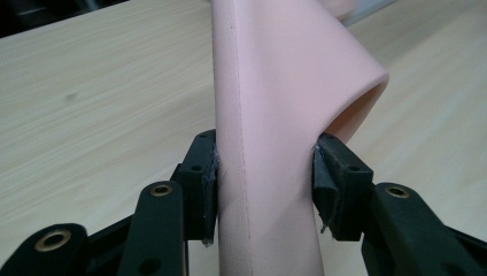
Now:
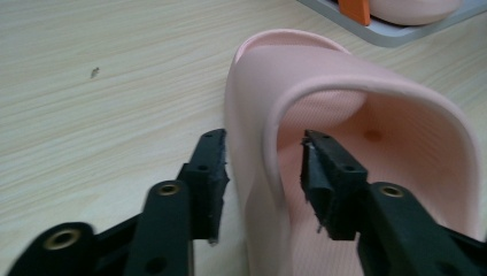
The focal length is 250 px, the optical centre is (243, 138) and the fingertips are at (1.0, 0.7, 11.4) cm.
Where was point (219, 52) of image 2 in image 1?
[167, 69]
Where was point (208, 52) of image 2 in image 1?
[158, 70]
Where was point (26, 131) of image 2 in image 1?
[20, 151]
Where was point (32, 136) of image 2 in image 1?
[26, 153]
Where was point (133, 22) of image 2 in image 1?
[95, 53]
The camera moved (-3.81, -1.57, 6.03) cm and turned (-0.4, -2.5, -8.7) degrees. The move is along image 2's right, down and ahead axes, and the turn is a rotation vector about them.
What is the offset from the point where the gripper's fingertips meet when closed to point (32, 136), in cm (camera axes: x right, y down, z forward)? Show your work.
Match in image 1: (26, 153)
Lens distortion: small
Corrected for the turn = (26, 153) rotated by (0.4, 2.5, 8.7) degrees = (45, 120)
Shift in y = 120 - 136 = -16 px
Pixels from centre = 120 - 138 = -18 px
Depth = (focal length × move down - pixels from centre × move ahead) / shift = (250 × (-1.57) - (-18) × 6.03) / (-16) = (-392.5 - (-108.54)) / (-16) = -283.96 / (-16) = 17.7 cm
Right of the camera ≈ -15.1 cm
Down from the camera ≈ -0.1 cm
Offset = (right, down, depth) - fingertips = (-15.1, -0.1, 17.7) - (1.0, 0.7, 11.4) = (-16.1, -0.8, 6.3) cm
Is that point where the fingertips would close? no
